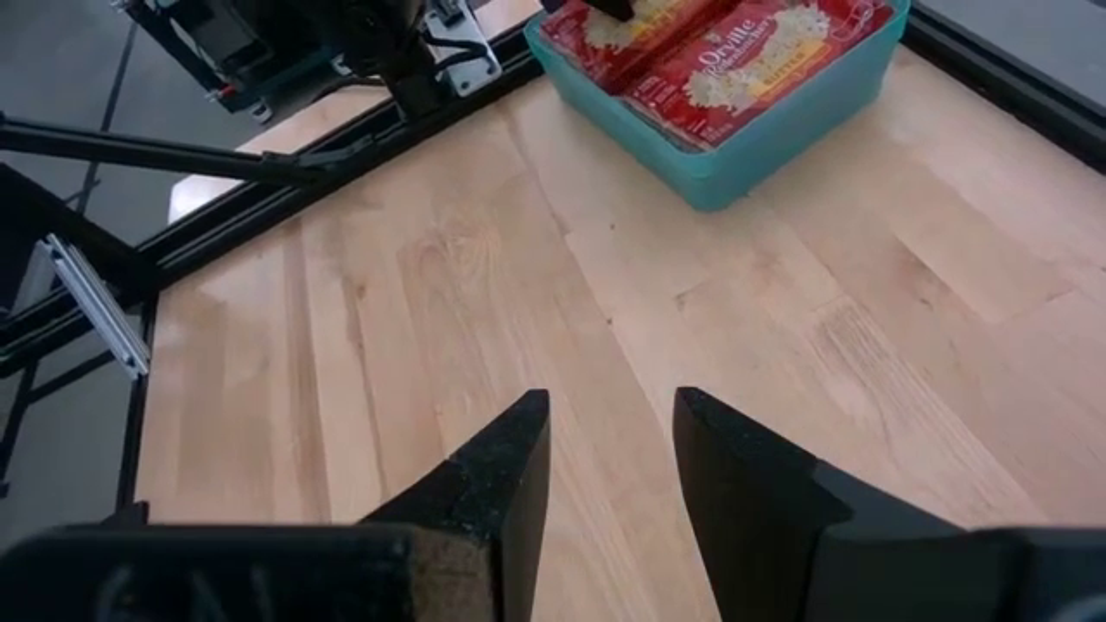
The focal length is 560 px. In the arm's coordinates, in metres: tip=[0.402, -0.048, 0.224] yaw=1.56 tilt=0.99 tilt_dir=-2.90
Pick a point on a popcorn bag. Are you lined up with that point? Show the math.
Popcorn bag: pixel (778, 40)
Spot straight below the gripper: (734, 577)
Offset right in the picture: about 0.094 m
Offset up in the picture: about 0.337 m
Picture right, in the arm's axes = (cos(yaw), sin(yaw)) = (cos(1.56), sin(1.56)) = (0.011, 1.000)
Picture up, in the arm's axes = (-sin(yaw), cos(yaw)) = (-1.000, 0.011)
Move = offset right * picture right + offset up * picture up = 0.094 * (0.011, 1.000) + 0.337 * (-1.000, 0.011) = (-0.336, 0.098) m
Goal = tip + move = (0.402, -0.048) + (-0.336, 0.098) = (0.066, 0.050) m
Length of the move = sqrt((-0.336)^2 + 0.098^2) = 0.350 m
Lined up (within 0.02 m)? 0.350 >= 0.02, so no
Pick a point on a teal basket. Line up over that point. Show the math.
Teal basket: pixel (716, 175)
Spot straight below the gripper: (734, 577)
Offset right in the picture: about 0.033 m, ignoring height (the point only appears left of the landing spot because of the viewpoint)
Offset up in the picture: about 0.240 m
Picture right, in the arm's axes = (cos(yaw), sin(yaw)) = (cos(1.56), sin(1.56)) = (0.011, 1.000)
Picture up, in the arm's axes = (-sin(yaw), cos(yaw)) = (-1.000, 0.011)
Move = offset right * picture right + offset up * picture up = 0.033 * (0.011, 1.000) + 0.240 * (-1.000, 0.011) = (-0.240, 0.036) m
Goal = tip + move = (0.402, -0.048) + (-0.240, 0.036) = (0.162, -0.012) m
Length of the move = sqrt((-0.240)^2 + 0.036^2) = 0.243 m
Lined up before the move (within 0.02 m)? 0.243 >= 0.02, so no
